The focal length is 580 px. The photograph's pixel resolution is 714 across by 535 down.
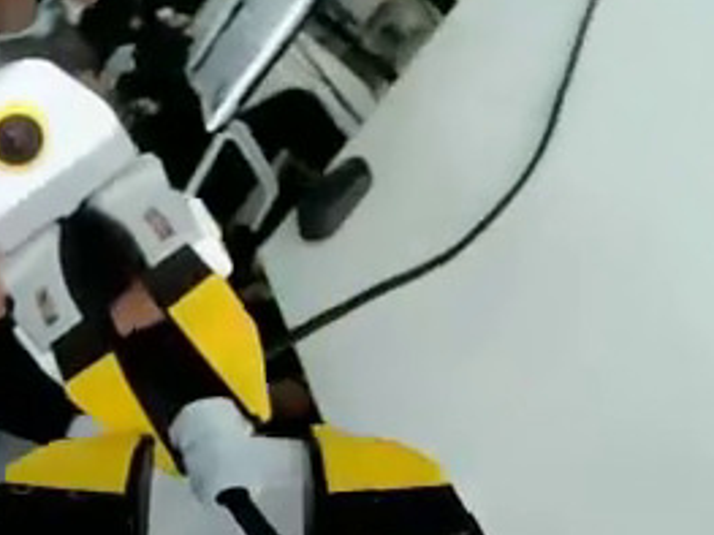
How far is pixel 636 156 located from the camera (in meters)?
0.34

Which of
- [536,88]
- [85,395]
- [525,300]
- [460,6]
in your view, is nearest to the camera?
[85,395]

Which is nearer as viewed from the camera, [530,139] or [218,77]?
[530,139]

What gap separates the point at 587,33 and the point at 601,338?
0.876 feet

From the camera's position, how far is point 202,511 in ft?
1.22

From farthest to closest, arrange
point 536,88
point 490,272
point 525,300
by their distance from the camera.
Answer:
point 536,88 > point 490,272 > point 525,300

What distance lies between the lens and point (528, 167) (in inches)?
16.13

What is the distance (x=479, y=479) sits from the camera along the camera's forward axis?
30.5cm

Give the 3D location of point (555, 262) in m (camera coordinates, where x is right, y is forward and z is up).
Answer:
(0.127, 0.351, -0.001)

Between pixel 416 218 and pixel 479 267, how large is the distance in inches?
4.04

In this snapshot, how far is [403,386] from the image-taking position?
39.2 cm

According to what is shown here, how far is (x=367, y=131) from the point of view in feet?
2.12

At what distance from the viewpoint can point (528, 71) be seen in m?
0.47

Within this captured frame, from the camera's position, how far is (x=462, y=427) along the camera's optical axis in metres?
0.34

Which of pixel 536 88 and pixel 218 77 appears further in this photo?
pixel 218 77

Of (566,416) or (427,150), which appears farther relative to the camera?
(427,150)

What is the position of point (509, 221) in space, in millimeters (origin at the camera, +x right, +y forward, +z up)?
(110, 403, 29)

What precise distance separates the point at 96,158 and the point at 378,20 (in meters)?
2.65

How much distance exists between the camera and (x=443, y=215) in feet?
1.52

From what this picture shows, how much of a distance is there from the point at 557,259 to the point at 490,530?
0.17m

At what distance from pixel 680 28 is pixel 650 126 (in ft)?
0.29

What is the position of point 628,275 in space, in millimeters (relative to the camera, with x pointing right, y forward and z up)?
(156, 304, -11)

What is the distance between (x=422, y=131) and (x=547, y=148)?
6.83 inches
